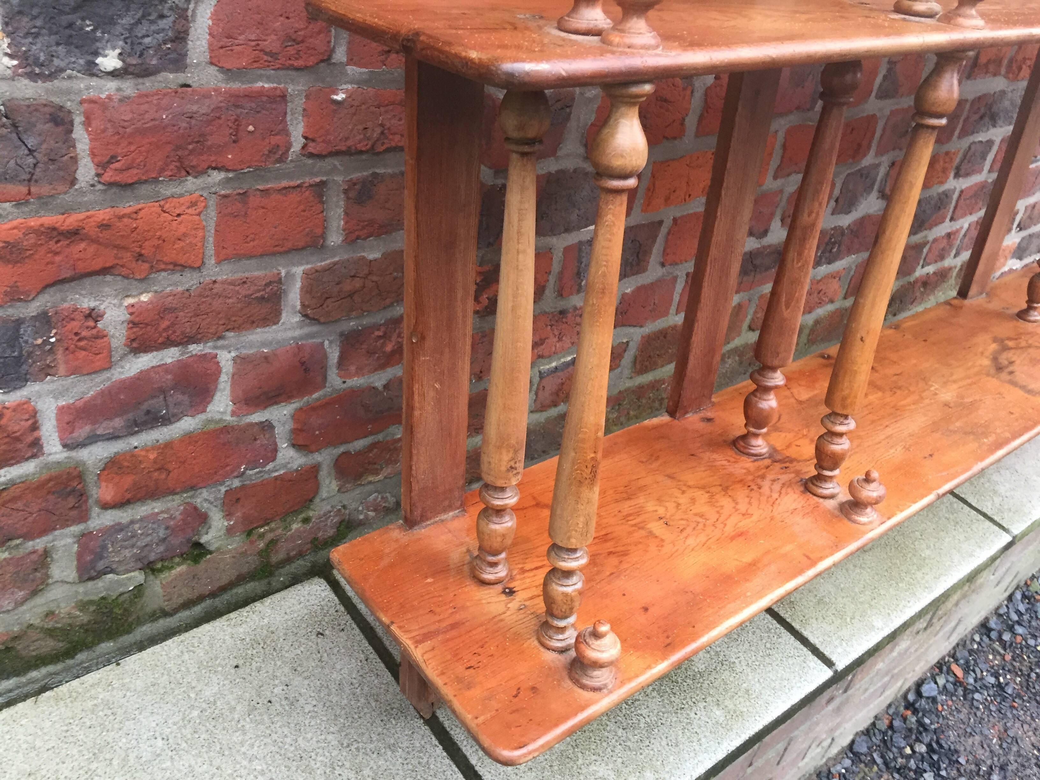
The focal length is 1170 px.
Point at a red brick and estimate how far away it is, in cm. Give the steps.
Location: (184, 132)
Opposite edges: (90, 138), (286, 124)
Size in pixels = sqrt((286 - 90)^2 + (138 - 124)^2) = 196 px
Actual size ≈ 19.2 cm
Distance = focal length * actual size / size in pixels = 1170 * 19.2 / 196 = 114.6 cm
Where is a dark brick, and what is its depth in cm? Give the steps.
Location: (141, 400)
Opposite edges: (58, 432), (219, 373)
Size in pixels = sqrt((219 - 58)^2 + (432 - 373)^2) = 171 px
Actual size ≈ 18.2 cm
Distance = focal length * actual size / size in pixels = 1170 * 18.2 / 171 = 124.5 cm
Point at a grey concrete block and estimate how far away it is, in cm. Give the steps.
Location: (890, 579)
Opposite edges: (803, 633), (988, 521)
Size in pixels = sqrt((988 - 803)^2 + (633 - 521)^2) = 216 px
Actual size ≈ 30.4 cm
Distance = focal length * actual size / size in pixels = 1170 * 30.4 / 216 = 164.7 cm
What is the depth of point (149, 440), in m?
1.278
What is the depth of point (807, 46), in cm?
104.6
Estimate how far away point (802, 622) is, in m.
1.563
